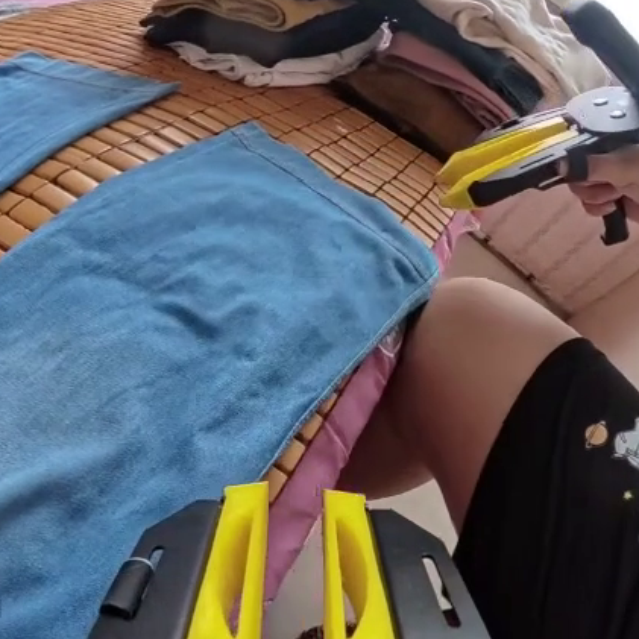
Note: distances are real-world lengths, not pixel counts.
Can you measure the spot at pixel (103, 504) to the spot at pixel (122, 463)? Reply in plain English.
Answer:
They're about 2.1 cm apart.
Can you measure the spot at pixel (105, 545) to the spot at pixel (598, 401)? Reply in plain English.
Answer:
They're about 27.3 cm apart.
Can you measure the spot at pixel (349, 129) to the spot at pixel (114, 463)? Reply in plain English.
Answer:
They're about 45.8 cm apart.
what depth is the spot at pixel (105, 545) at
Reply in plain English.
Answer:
Its depth is about 14.7 cm.
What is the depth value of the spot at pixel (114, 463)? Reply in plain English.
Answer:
The camera is 17.1 cm from the spot at pixel (114, 463).
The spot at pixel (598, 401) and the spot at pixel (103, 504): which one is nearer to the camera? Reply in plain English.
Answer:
The closer one is the spot at pixel (103, 504).
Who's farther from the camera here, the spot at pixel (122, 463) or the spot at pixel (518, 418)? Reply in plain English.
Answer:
The spot at pixel (518, 418) lies farther out.
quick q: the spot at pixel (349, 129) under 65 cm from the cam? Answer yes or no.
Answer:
yes
